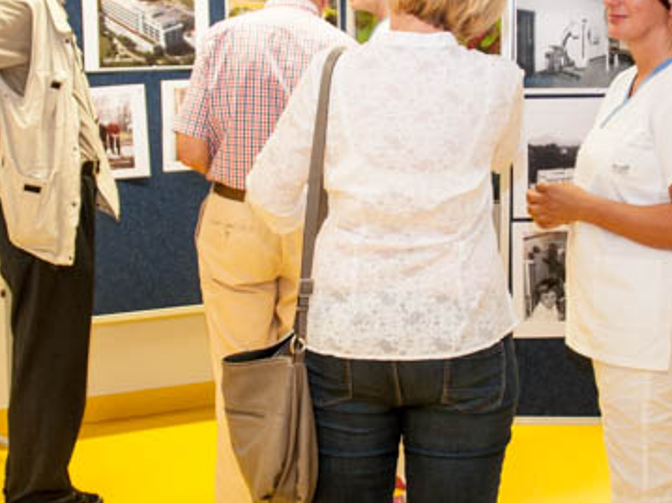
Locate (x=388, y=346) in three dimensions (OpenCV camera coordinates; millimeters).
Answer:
(80, 146, 1758)

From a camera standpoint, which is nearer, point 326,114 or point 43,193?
point 326,114

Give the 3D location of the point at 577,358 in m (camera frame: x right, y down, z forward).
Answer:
(0.61, 0.27, 2.89)

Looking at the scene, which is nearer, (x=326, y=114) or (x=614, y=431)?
(x=326, y=114)

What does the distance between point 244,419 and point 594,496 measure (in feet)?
7.12

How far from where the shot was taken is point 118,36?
4002 mm

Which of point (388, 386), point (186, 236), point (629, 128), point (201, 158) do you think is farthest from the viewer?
point (186, 236)

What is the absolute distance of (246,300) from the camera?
290cm

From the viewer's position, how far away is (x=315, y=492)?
1.85m

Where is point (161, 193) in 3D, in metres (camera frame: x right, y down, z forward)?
(-0.63, -0.21, 4.20)

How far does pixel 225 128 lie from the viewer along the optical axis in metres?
2.78

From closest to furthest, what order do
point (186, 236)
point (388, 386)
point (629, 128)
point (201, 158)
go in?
point (388, 386) → point (629, 128) → point (201, 158) → point (186, 236)

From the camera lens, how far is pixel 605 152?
223 centimetres

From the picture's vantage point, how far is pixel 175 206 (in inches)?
167

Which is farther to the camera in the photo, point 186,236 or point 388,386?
point 186,236

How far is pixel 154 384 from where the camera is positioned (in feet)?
15.4

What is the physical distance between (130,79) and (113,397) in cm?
133

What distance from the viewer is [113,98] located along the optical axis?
4.04 metres

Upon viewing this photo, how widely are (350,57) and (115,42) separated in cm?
237

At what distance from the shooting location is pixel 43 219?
10.4ft

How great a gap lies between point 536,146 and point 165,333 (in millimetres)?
2335

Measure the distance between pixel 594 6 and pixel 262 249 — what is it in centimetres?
99

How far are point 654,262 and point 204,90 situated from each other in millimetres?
1180
